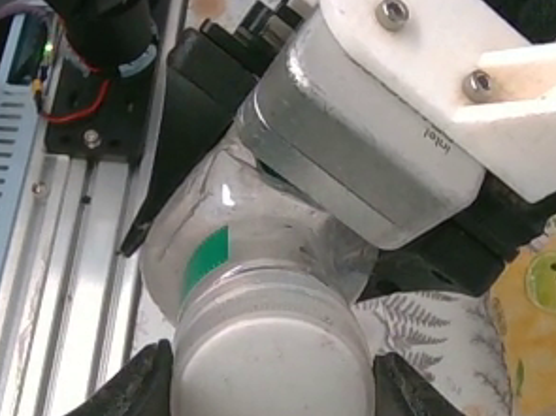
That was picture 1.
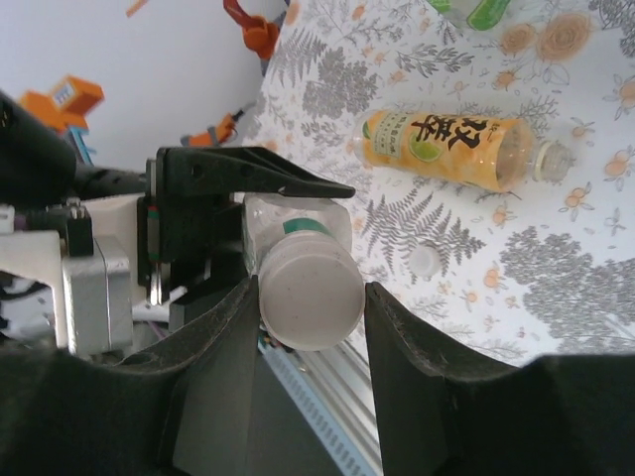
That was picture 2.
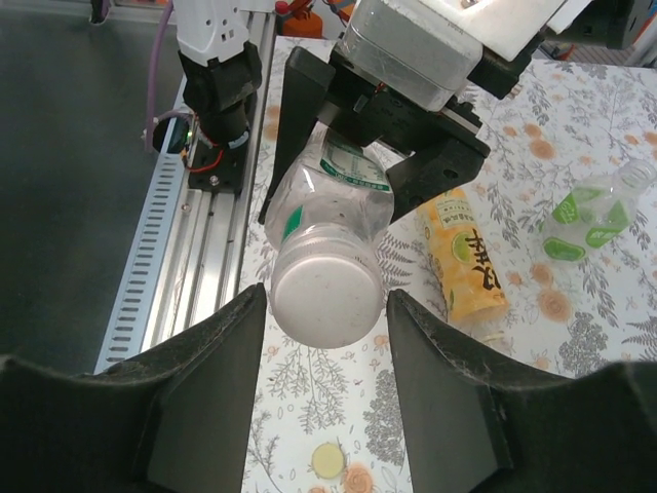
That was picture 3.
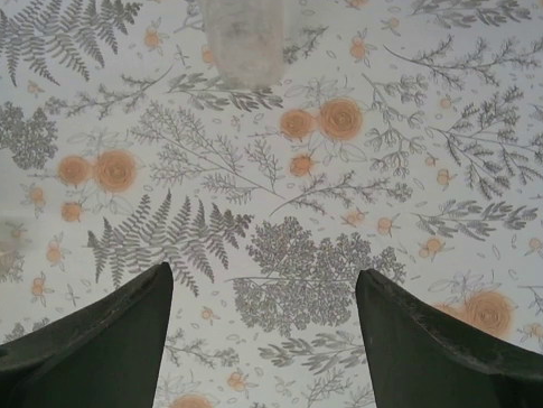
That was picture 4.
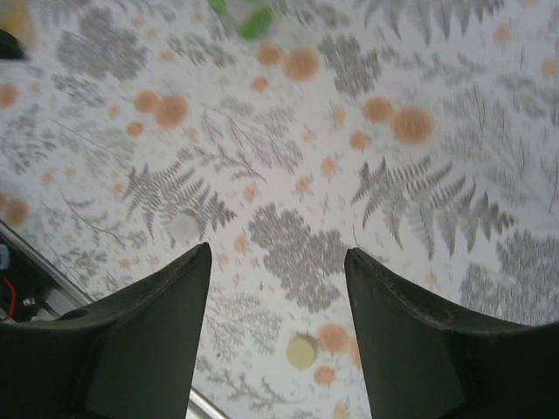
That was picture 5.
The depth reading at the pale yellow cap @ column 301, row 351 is 14.2 inches.
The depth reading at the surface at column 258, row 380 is 14.5 inches.
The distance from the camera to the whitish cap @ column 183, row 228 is 16.2 inches.
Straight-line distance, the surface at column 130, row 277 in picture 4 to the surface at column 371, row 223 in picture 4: 9.0 inches.
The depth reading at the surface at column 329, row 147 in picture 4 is 16.0 inches.
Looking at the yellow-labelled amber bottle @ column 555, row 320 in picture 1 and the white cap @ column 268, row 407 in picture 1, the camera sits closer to the white cap.
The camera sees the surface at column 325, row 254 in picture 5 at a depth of 14.5 inches.
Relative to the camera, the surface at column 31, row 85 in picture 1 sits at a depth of 22.4 inches.
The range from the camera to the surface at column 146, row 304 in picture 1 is 19.1 inches.
